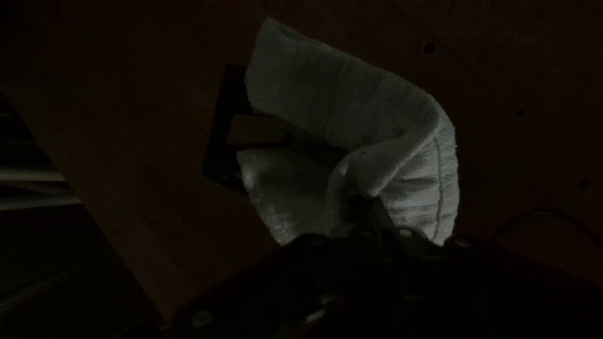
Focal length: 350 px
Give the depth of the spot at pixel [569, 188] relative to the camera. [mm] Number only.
265

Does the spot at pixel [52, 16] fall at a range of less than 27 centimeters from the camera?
No.

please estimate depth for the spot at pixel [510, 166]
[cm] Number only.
28.0

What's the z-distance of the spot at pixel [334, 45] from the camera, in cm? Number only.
32.6

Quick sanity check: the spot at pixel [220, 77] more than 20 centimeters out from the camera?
Yes.

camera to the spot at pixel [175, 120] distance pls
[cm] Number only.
41.6

